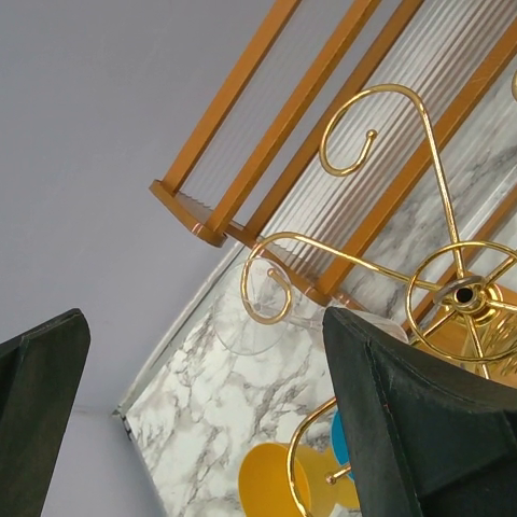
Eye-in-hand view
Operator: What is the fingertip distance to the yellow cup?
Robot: 34.9 cm
